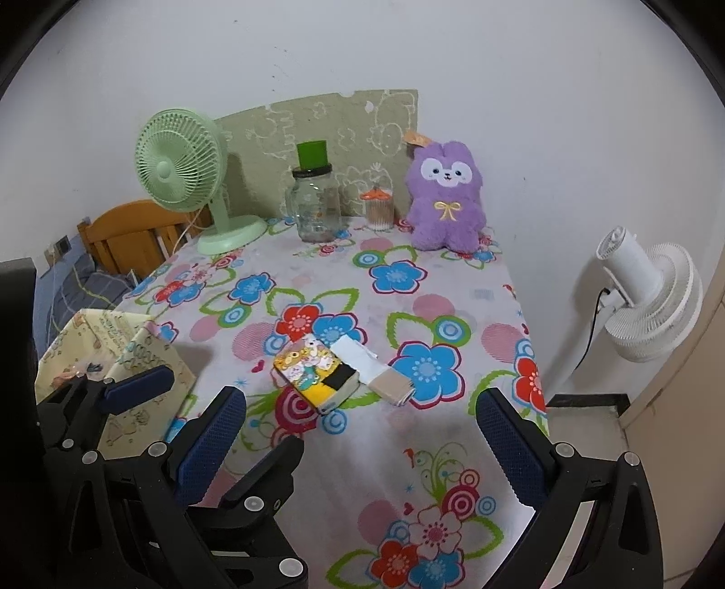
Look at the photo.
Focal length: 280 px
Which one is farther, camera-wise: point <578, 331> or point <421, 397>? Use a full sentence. Of the two, point <578, 331> and point <421, 397>, the farther is point <578, 331>.
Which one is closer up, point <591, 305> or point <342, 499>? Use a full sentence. Point <591, 305> and point <342, 499> differ in depth, and the closer of them is point <342, 499>.
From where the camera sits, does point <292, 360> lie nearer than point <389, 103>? Yep.
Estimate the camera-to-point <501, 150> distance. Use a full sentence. The estimated depth of point <501, 150> from the camera is 0.435 m.
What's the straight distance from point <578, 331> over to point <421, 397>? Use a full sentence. The straight-line distance between point <578, 331> and point <421, 397> is 0.711 m.
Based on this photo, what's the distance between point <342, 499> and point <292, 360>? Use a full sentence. Going straight from point <342, 499> to point <292, 360> covers 0.136 m.
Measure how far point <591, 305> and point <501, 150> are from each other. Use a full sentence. The 3D distance between point <591, 305> and point <501, 150> comes to 0.491 m.
